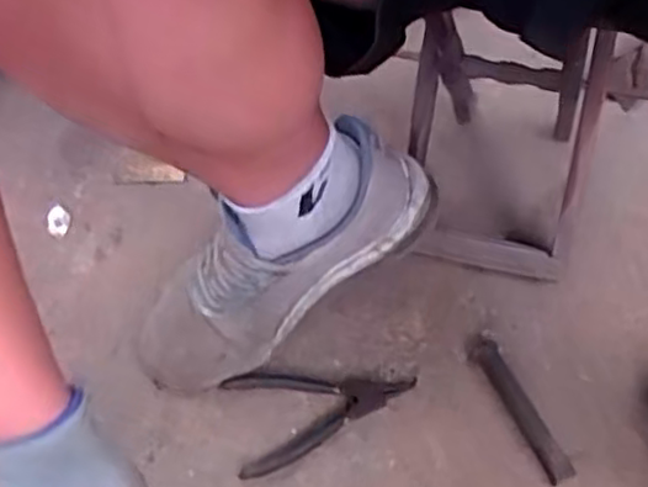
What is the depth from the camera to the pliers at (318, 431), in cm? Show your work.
Edge pixels: (239, 477), (415, 377)
Physical span across the view ~ 17.8 cm
Span in the image = sqrt((415 - 239)**2 + (477 - 377)**2) = 202 px
Focal length ~ 790 px
Depth = focal length * physical span / span in the image = 790 * 17.8 / 202 = 69.6 cm
